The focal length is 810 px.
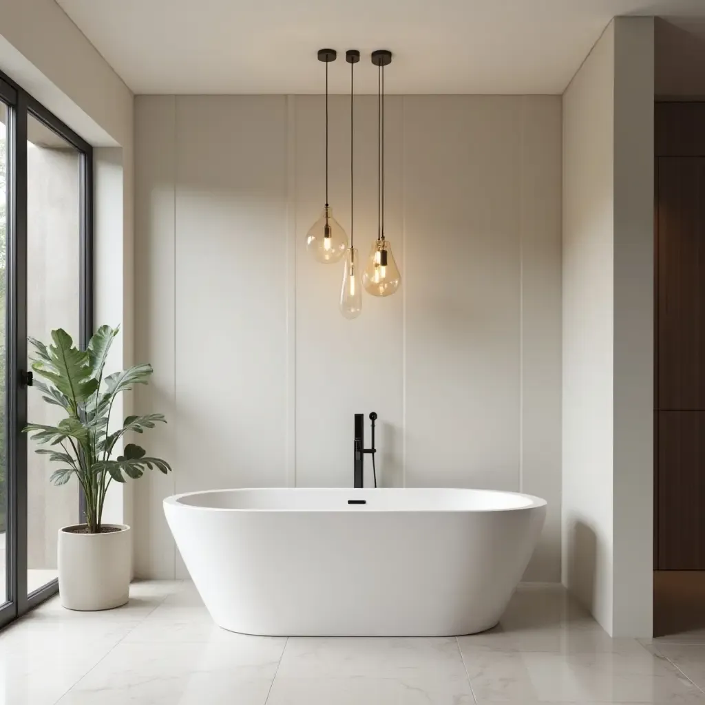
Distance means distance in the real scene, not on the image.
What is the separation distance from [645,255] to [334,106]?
1.91 metres

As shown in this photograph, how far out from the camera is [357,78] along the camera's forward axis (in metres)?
4.18

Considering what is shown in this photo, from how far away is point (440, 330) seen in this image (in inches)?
173

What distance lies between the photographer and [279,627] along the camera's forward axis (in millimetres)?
3334

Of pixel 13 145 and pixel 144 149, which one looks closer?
pixel 13 145

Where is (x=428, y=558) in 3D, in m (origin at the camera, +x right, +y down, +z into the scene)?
(0.31, 0.83, 3.26)

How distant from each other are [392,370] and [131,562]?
1680 mm

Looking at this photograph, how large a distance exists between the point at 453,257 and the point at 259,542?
1.94m

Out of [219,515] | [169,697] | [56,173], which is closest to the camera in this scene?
[169,697]

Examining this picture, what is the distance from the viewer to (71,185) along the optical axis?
13.5ft

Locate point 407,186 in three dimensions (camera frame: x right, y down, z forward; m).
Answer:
(0.30, -0.90, 4.41)

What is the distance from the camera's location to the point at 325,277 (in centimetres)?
440

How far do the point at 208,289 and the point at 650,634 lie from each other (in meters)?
2.72

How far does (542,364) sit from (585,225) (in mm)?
826

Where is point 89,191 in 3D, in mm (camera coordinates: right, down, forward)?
(-1375, -839, 4242)

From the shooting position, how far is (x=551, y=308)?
4387 millimetres

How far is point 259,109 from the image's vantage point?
4.42 meters

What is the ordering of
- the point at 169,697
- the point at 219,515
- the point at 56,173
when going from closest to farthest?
the point at 169,697 → the point at 219,515 → the point at 56,173

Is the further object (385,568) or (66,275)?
(66,275)

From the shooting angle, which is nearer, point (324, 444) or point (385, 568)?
point (385, 568)

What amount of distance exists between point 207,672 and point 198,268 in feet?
7.26

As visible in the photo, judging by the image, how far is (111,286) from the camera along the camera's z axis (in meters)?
4.26

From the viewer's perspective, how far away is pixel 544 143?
4.41 meters
